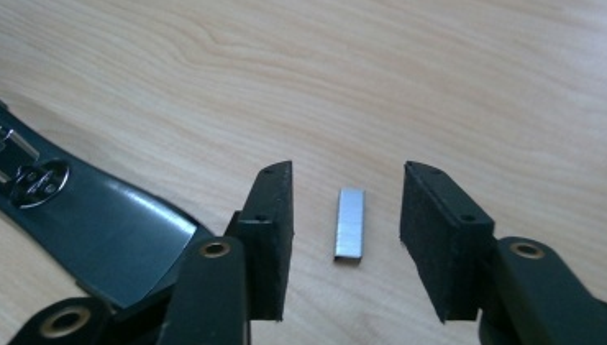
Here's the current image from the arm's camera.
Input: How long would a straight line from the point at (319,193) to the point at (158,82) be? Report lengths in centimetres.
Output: Around 13.4 cm, point to point.
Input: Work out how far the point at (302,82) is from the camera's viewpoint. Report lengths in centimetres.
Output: Estimated at 23.4 cm.
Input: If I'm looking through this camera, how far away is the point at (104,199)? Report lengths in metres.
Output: Maybe 0.176 m.
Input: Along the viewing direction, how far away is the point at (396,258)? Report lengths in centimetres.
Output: 16.9 cm or so.
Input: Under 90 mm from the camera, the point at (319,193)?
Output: No.
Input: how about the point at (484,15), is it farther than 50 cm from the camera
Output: No.
